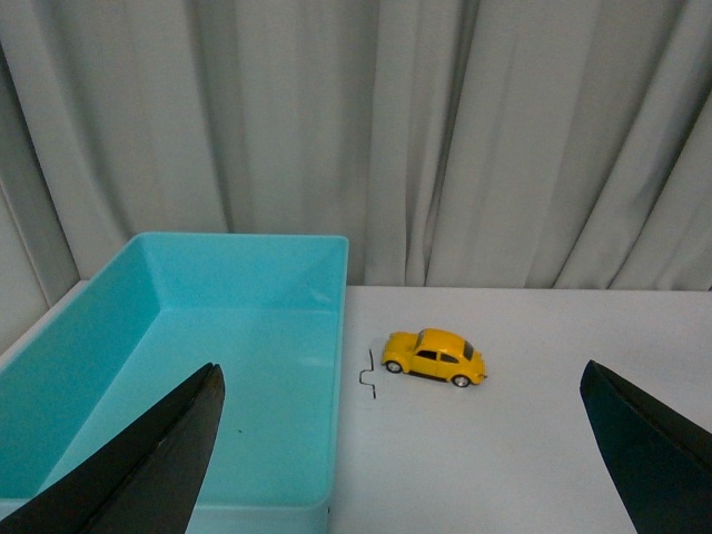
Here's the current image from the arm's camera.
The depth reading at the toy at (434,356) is 0.446 metres.
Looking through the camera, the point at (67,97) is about 0.463 metres away.
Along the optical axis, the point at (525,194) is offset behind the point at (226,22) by 0.081 metres.
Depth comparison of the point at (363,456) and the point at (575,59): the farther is the point at (575,59).
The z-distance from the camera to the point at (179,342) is 0.500 metres.
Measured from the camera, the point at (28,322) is 0.524 metres away.
